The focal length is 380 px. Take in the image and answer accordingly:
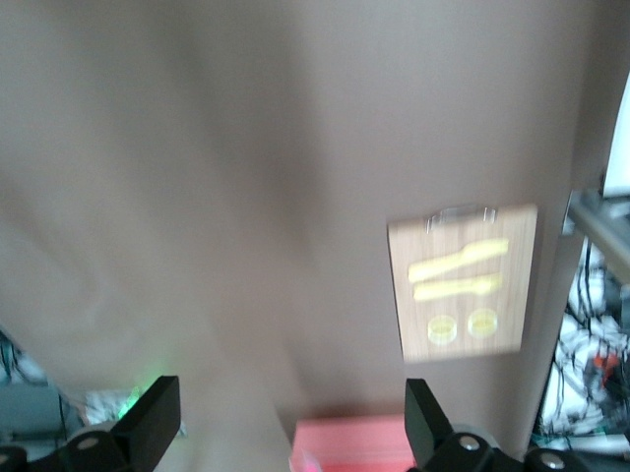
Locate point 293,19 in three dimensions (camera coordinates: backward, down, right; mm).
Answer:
(-481, -281, -31)

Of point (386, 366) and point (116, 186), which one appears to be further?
point (386, 366)

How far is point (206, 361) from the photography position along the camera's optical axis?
885 millimetres

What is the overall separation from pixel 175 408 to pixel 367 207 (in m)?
0.52

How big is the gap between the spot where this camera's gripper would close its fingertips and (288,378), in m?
0.79

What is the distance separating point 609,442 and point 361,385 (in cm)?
68.2

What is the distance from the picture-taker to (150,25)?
0.49 m

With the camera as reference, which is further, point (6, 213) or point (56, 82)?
point (6, 213)

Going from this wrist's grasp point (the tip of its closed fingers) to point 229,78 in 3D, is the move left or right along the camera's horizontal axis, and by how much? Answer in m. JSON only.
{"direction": "left", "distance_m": 0.112}

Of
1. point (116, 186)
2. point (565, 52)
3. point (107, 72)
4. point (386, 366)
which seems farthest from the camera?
point (386, 366)

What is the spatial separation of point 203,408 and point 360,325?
521 mm

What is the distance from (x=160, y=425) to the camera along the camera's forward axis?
0.434ft

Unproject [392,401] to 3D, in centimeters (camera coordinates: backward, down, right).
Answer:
(-93.4, 39.7, 18.2)

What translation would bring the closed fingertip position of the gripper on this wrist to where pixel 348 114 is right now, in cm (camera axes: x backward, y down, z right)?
(-38.1, -24.2, 5.4)

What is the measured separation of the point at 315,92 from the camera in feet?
1.74

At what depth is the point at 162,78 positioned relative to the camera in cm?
53.1

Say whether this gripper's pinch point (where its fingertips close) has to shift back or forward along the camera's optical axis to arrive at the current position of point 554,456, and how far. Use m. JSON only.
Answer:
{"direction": "back", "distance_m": 0.070}

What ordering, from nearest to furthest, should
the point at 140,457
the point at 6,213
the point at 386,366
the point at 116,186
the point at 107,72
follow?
the point at 140,457, the point at 107,72, the point at 116,186, the point at 6,213, the point at 386,366

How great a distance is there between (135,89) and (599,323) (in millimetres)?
926

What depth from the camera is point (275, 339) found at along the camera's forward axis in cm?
82.7

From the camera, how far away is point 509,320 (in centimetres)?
75.1

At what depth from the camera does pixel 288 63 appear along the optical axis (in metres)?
0.51

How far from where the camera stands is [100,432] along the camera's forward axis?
0.359ft

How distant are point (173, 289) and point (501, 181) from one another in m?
0.63

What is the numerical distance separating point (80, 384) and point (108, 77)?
2.652 feet

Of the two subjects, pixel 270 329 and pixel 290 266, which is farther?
pixel 270 329

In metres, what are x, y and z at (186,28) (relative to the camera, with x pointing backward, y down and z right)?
(-0.493, -0.277, -0.171)
